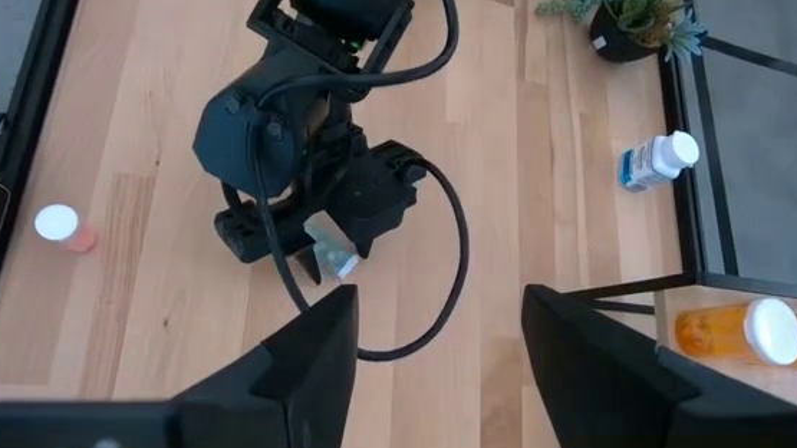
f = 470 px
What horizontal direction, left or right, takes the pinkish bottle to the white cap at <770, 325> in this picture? right
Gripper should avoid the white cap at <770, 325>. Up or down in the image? up
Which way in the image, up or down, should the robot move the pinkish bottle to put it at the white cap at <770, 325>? down
